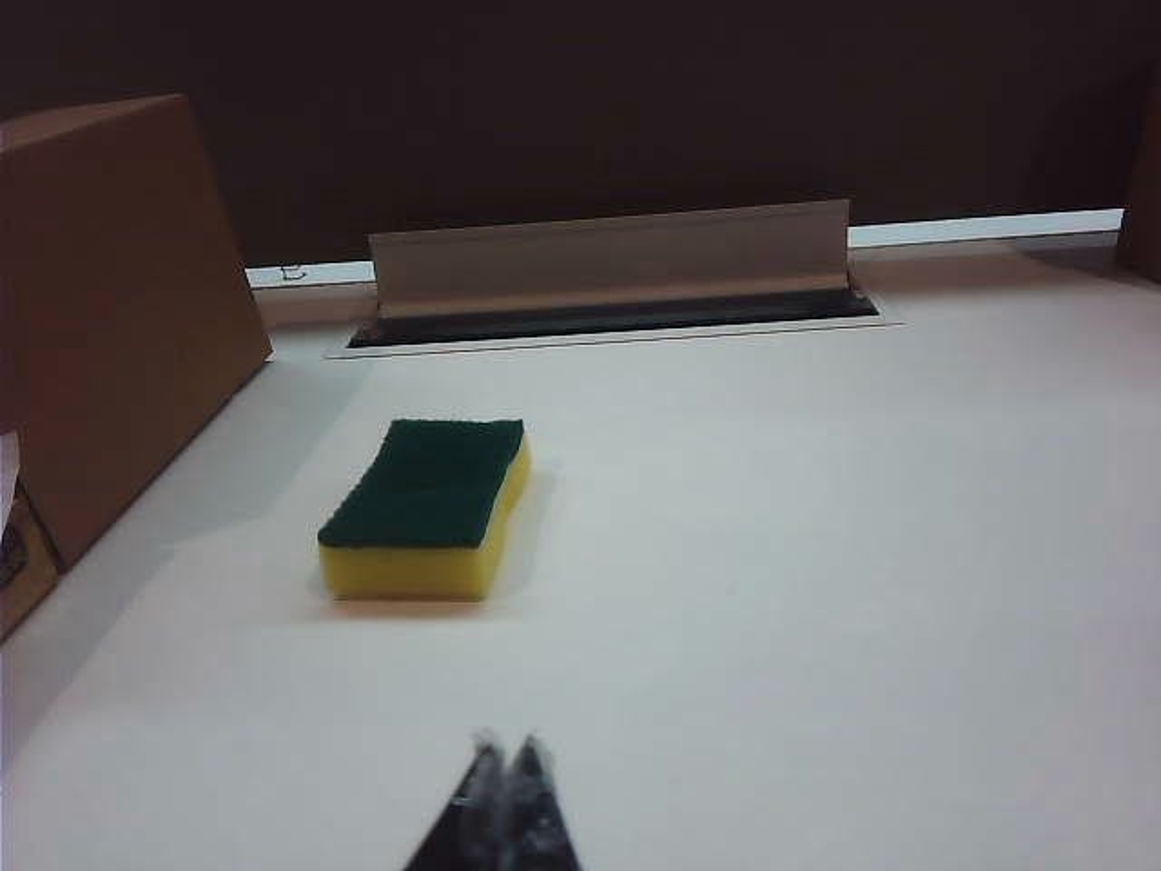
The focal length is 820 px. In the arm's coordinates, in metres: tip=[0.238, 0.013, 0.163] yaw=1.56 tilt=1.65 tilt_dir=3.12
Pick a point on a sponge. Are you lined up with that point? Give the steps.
Sponge: pixel (430, 508)
Where the gripper would land if lowered straight down: below the picture
Gap right in the picture ~ -0.073 m
Gap up in the picture ~ 0.234 m
Picture right, in the arm's axes = (cos(yaw), sin(yaw)) = (cos(1.56), sin(1.56)) = (0.011, 1.000)
Picture up, in the arm's axes = (-sin(yaw), cos(yaw)) = (-1.000, 0.011)
Move = gap right * picture right + gap up * picture up = -0.073 * (0.011, 1.000) + 0.234 * (-1.000, 0.011) = (-0.235, -0.070) m
Target = tip + move = (0.238, 0.013) + (-0.235, -0.070) = (0.003, -0.057) m
Length of the move = sqrt((-0.235)**2 + (-0.070)**2) = 0.245 m
Lined up (within 0.02 m)? 0.245 >= 0.02, so no
